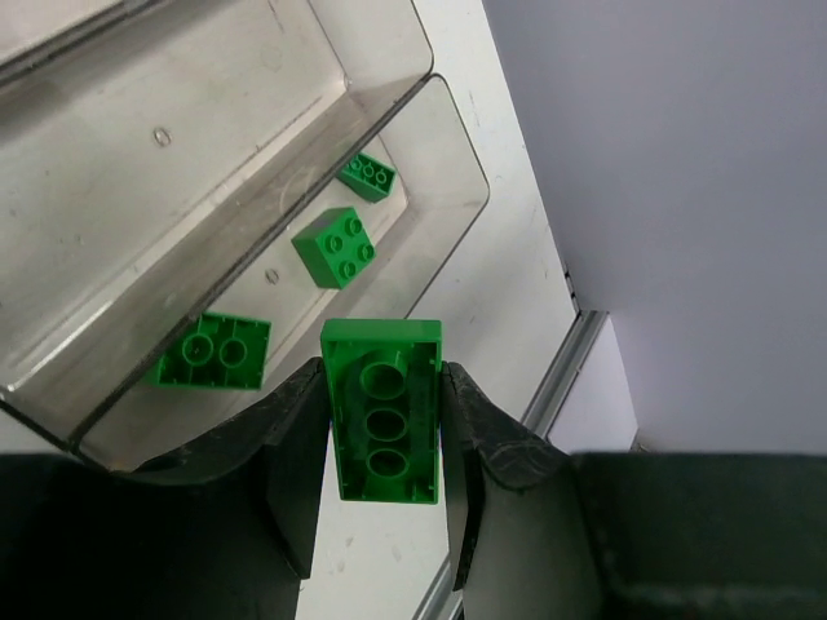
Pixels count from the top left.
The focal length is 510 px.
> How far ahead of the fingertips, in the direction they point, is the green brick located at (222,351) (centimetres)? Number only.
4.3
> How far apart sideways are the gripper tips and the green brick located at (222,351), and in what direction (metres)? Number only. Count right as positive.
-0.072
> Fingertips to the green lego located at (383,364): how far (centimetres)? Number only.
1.9
